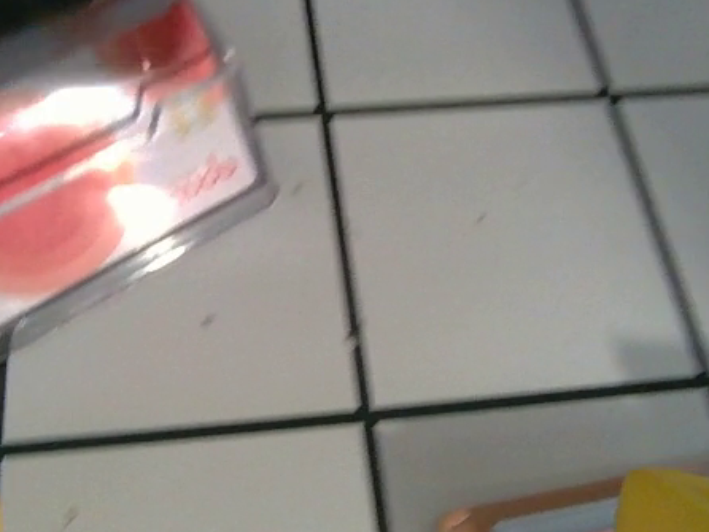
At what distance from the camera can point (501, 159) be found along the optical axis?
0.691 ft

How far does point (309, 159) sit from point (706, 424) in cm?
13.8

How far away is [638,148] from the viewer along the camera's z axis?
21.8cm

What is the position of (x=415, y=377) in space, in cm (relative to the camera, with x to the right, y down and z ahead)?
(1.7, 3.1, 17.9)

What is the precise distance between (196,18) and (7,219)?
0.225ft

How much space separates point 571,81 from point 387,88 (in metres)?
0.07

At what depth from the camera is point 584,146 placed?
21.6 centimetres

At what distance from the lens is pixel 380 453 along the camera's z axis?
16.9cm

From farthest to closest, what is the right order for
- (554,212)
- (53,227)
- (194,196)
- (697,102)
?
1. (697,102)
2. (554,212)
3. (194,196)
4. (53,227)

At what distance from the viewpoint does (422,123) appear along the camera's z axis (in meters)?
0.21

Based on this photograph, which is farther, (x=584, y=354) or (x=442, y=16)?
(x=442, y=16)

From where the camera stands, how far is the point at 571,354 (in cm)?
18.7

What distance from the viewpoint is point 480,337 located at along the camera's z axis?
0.609ft

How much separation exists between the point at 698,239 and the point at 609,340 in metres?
0.05

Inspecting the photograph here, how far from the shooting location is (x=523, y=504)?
16.8 centimetres

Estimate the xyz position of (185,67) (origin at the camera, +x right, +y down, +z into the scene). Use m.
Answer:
(-0.043, -0.051, 0.157)

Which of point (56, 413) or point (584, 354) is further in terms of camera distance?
point (584, 354)

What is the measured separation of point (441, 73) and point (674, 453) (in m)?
0.14

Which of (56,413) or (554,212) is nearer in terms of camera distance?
(56,413)

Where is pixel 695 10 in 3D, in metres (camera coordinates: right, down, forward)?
(0.127, -0.096, 0.246)

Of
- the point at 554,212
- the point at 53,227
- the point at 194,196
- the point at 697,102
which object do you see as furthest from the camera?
the point at 697,102

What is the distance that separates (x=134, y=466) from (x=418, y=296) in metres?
0.09

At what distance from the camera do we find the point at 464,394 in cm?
17.8
